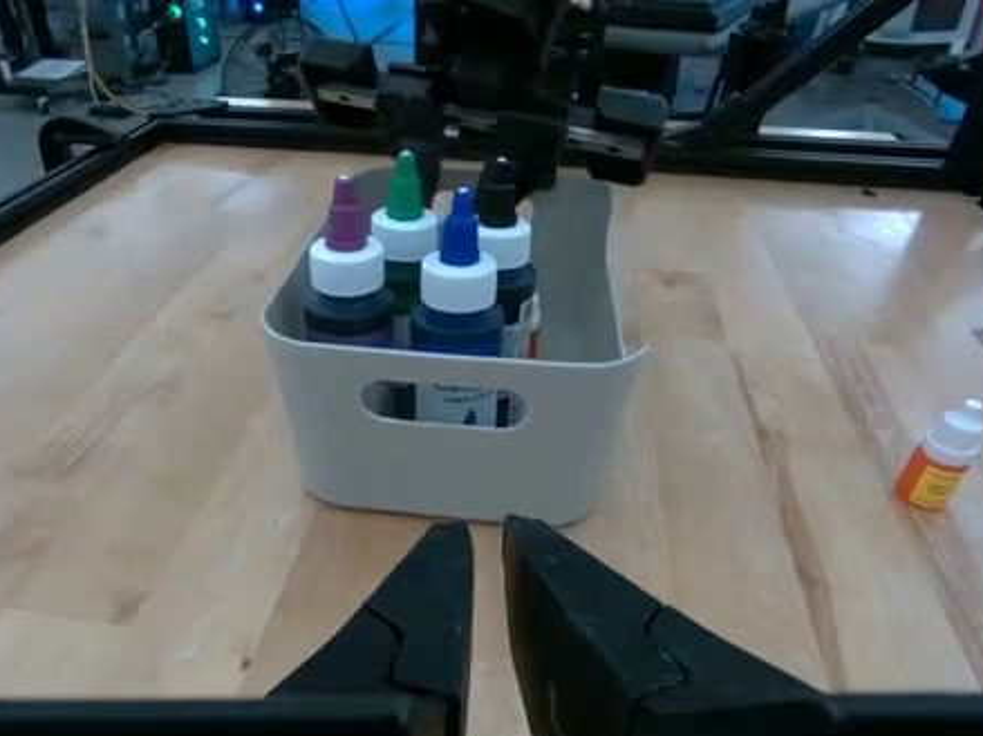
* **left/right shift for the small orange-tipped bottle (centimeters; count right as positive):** +20.0
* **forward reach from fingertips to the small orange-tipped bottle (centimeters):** 16.8
